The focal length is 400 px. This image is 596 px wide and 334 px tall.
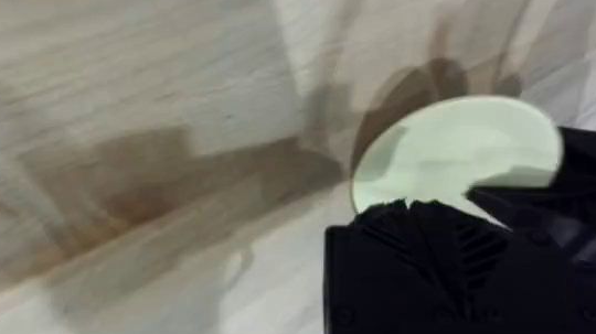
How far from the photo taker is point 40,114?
0.116m

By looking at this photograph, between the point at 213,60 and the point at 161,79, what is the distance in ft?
0.061

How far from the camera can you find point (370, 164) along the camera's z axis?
8.59 inches

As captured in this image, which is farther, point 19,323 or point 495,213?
point 495,213

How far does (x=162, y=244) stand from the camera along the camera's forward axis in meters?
0.168

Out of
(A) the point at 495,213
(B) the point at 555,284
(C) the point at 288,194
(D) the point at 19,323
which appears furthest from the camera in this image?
(A) the point at 495,213

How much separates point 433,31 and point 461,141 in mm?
59

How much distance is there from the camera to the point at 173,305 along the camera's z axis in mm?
192

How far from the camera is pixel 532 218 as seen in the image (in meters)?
0.214

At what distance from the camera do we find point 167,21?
12.2cm

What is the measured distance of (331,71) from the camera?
17.3cm

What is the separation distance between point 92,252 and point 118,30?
82 mm

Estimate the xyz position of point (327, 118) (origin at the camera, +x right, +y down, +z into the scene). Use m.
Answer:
(0.014, -0.023, 0.188)

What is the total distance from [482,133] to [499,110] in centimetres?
1.5

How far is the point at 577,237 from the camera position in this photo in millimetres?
205

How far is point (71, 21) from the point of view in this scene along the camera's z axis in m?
0.108

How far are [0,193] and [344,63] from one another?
0.131 metres

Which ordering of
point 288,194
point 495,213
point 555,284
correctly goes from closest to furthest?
point 555,284
point 288,194
point 495,213

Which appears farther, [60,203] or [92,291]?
[92,291]

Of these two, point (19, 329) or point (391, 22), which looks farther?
point (391, 22)

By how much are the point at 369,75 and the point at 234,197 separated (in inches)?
3.31

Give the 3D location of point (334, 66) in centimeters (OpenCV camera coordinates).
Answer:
(1.6, -4.3, 17.3)

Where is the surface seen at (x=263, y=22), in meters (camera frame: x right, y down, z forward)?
(-0.012, -0.050, 0.141)
